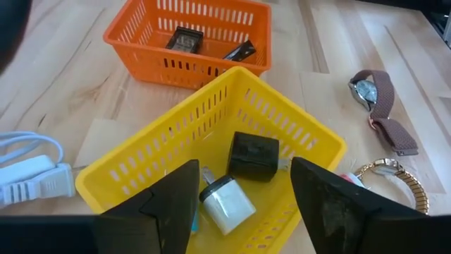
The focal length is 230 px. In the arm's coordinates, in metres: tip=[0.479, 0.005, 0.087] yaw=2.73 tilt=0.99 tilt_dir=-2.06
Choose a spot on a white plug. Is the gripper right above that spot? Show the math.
White plug: pixel (227, 204)
Spot straight below the gripper: (232, 209)
Error right in the image ~ -0.003 m
Error up in the image ~ 0.003 m
Image right, in the arm's axes = (cos(yaw), sin(yaw)) = (cos(2.73), sin(2.73)) = (-0.916, 0.400)
Image up, in the arm's axes = (-sin(yaw), cos(yaw)) = (-0.400, -0.916)
Move = error right * image right + error up * image up = -0.003 * (-0.916, 0.400) + 0.003 * (-0.400, -0.916) = (0.002, -0.004) m
Goal = tip + move = (0.479, 0.005) + (0.002, -0.004) = (0.481, 0.001) m
Distance to move = sqrt(0.002**2 + (-0.004)**2) = 0.004 m
Lined up (within 0.02 m)? 0.004 < 0.02, so yes
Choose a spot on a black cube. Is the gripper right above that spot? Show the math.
Black cube: pixel (253, 155)
Spot straight below the gripper: (232, 209)
Error right in the image ~ 0.016 m
Error up in the image ~ 0.041 m
Image right, in the arm's axes = (cos(yaw), sin(yaw)) = (cos(2.73), sin(2.73)) = (-0.916, 0.400)
Image up, in the arm's axes = (-sin(yaw), cos(yaw)) = (-0.400, -0.916)
Move = error right * image right + error up * image up = 0.016 * (-0.916, 0.400) + 0.041 * (-0.400, -0.916) = (-0.031, -0.031) m
Goal = tip + move = (0.479, 0.005) + (-0.031, -0.031) = (0.448, -0.026) m
Distance to move = sqrt((-0.031)**2 + (-0.031)**2) = 0.044 m
Lined up (within 0.02 m)? 0.044 >= 0.02, so no
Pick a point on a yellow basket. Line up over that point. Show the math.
Yellow basket: pixel (303, 127)
Spot straight below the gripper: (232, 209)
Error right in the image ~ 0.056 m
Error up in the image ~ 0.061 m
Image right, in the arm's axes = (cos(yaw), sin(yaw)) = (cos(2.73), sin(2.73)) = (-0.916, 0.400)
Image up, in the arm's axes = (-sin(yaw), cos(yaw)) = (-0.400, -0.916)
Move = error right * image right + error up * image up = 0.056 * (-0.916, 0.400) + 0.061 * (-0.400, -0.916) = (-0.076, -0.033) m
Goal = tip + move = (0.479, 0.005) + (-0.076, -0.033) = (0.403, -0.028) m
Distance to move = sqrt((-0.076)**2 + (-0.033)**2) = 0.083 m
Lined up to begin with (within 0.02 m)? 0.083 >= 0.02, so no
